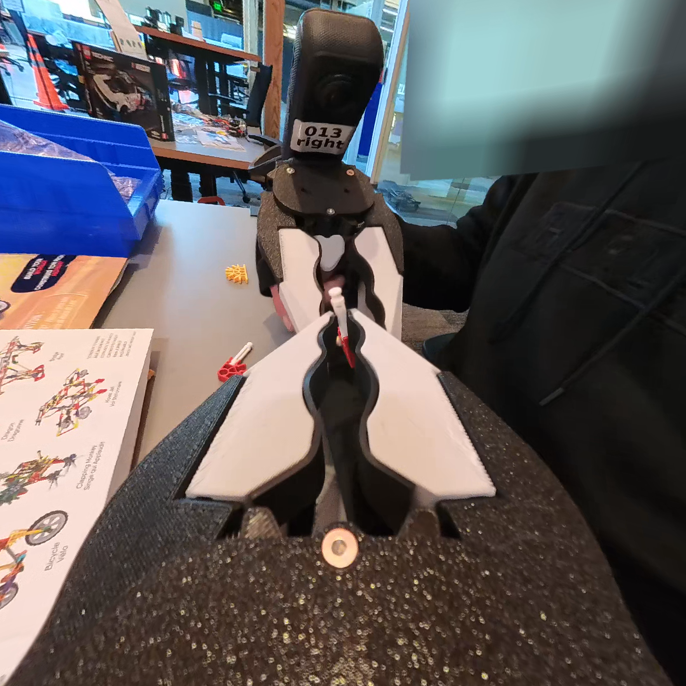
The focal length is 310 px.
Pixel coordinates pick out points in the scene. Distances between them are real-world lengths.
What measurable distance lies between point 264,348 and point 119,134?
405mm

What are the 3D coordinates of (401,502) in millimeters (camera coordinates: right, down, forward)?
(13, 35, 67)

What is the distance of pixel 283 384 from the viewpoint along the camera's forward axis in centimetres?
9.1

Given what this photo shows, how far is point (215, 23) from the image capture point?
15.012 ft

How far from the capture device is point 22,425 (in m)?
0.176

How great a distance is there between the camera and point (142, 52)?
162.2cm

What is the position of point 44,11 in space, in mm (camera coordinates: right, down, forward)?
(-3548, -3922, 3808)

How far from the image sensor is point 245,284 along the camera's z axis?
1.218 feet

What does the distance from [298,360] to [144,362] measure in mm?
180

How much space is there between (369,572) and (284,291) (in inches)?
6.30

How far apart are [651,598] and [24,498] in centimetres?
34.8

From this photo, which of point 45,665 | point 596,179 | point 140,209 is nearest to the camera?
point 45,665

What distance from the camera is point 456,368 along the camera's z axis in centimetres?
33.3

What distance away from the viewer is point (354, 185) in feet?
0.745

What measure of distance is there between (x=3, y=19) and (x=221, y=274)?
592.3 centimetres

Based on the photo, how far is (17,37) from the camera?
3.826 metres

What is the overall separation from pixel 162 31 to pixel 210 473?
279.0cm

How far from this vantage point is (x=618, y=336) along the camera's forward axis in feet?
0.693

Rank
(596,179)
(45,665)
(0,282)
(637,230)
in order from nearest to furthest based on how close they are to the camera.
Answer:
(45,665) < (637,230) < (596,179) < (0,282)

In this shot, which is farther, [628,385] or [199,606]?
[628,385]

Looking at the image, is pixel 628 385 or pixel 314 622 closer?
pixel 314 622

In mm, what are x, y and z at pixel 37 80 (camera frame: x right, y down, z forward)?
(-3854, -3294, 4023)

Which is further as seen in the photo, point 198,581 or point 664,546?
point 664,546
